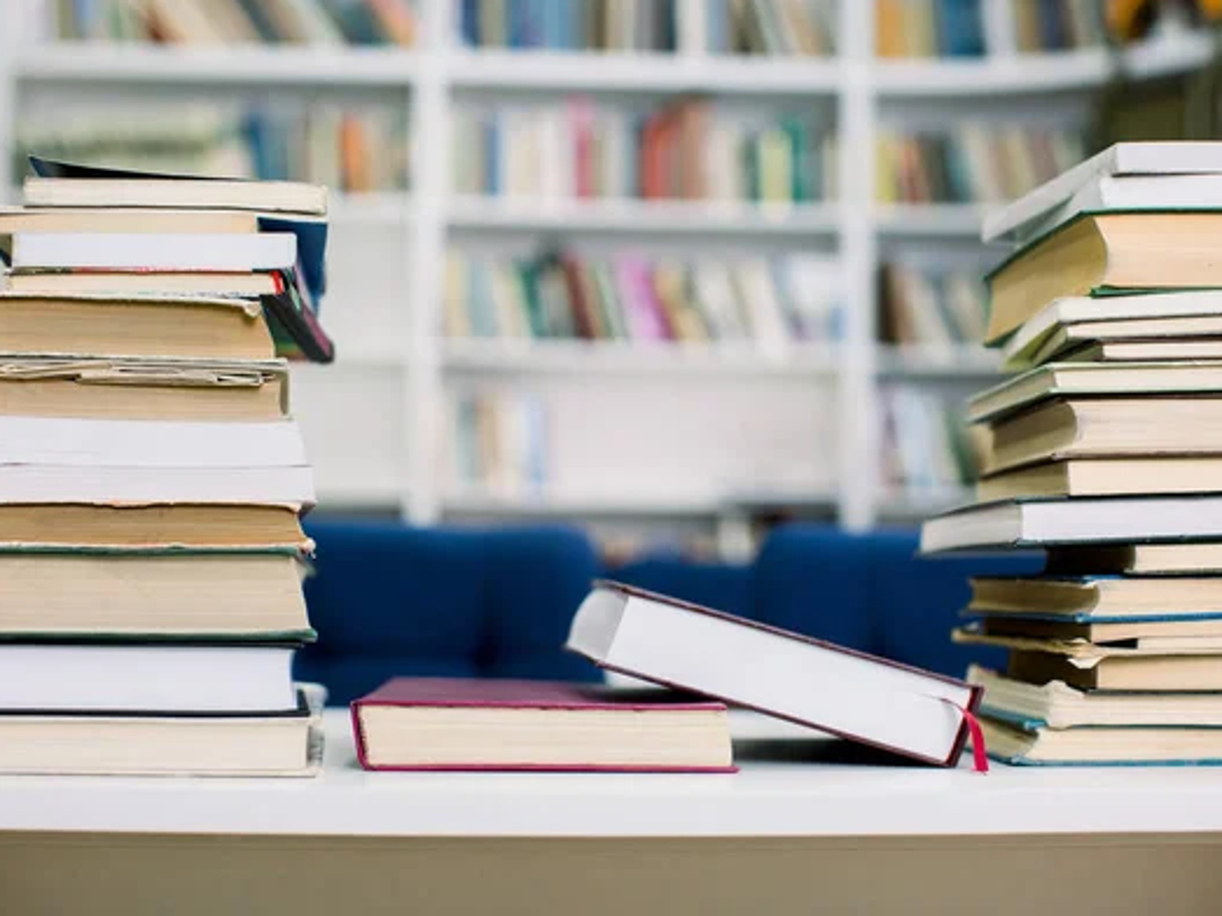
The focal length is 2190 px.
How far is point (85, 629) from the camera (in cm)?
111.8
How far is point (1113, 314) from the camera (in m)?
1.18
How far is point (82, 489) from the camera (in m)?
1.13
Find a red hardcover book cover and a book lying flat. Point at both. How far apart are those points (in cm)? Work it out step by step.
Red hardcover book cover: at (524, 702), depth ≈ 112.6 cm
Book lying flat: at (776, 671), depth ≈ 114.3 cm
Difference in the image plane ≈ 13.2 cm
Depth difference = 114.3 - 112.6 = 1.7 cm
Total distance = √(difference in the image plane² + depth difference²) = √(13.2² + 1.7²) = 13.3 cm
